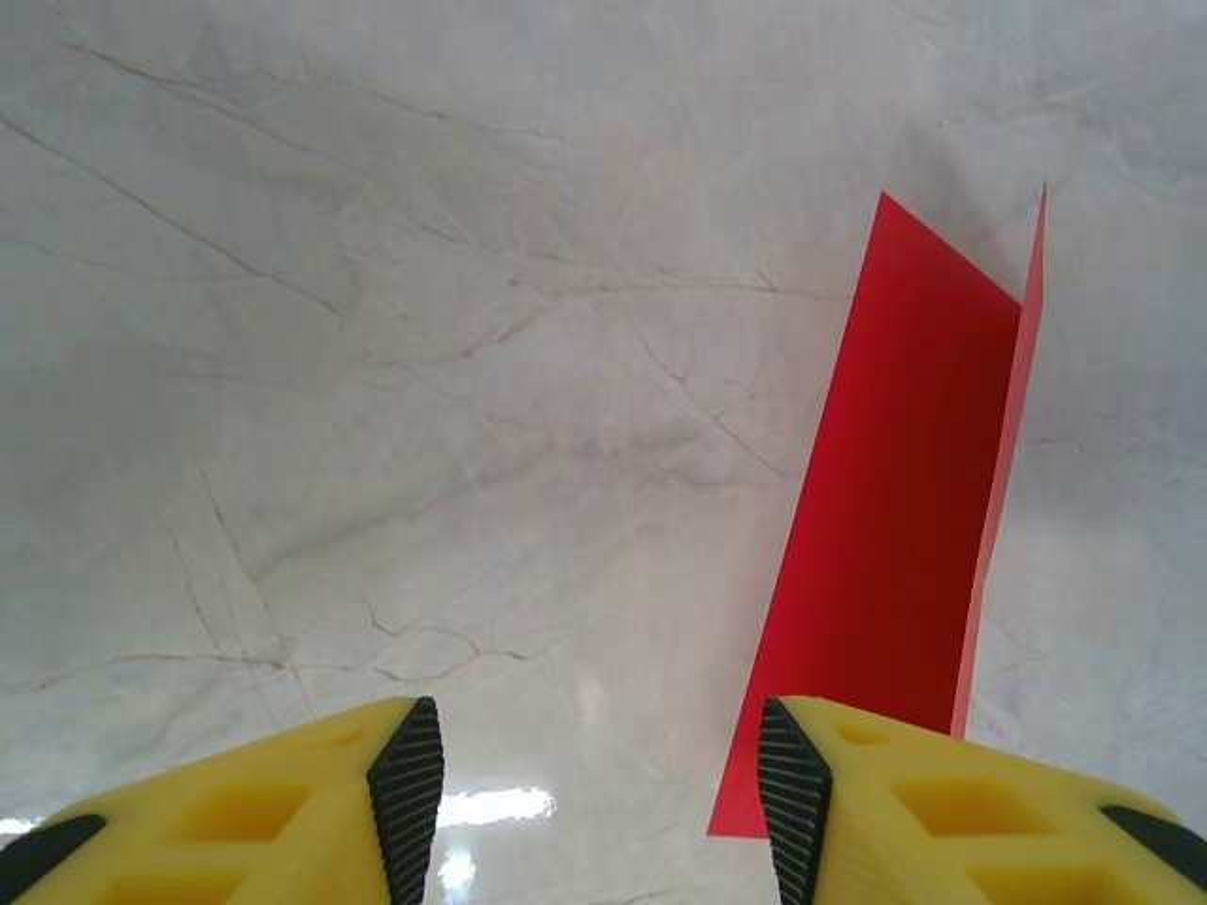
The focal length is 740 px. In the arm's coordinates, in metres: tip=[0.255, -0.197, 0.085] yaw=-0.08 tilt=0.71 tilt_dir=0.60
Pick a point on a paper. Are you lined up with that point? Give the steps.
Paper: at (906, 547)
Going straight down, the gripper lands at: (407, 621)
Gap right in the picture ~ 0.160 m
Gap up in the picture ~ 0.001 m
Picture right, in the arm's axes = (cos(yaw), sin(yaw)) = (cos(-0.08), sin(-0.08)) = (0.997, -0.080)
Picture up, in the arm's axes = (-sin(yaw), cos(yaw)) = (0.080, 0.997)
Move = gap right * picture right + gap up * picture up = 0.160 * (0.997, -0.080) + 0.001 * (0.080, 0.997) = (0.160, -0.012) m
Target = tip + move = (0.255, -0.197) + (0.160, -0.012) = (0.415, -0.209) m
Distance to move = sqrt(0.160**2 + (-0.012)**2) = 0.160 m
Lined up (within 0.02 m)? 0.160 >= 0.02, so no
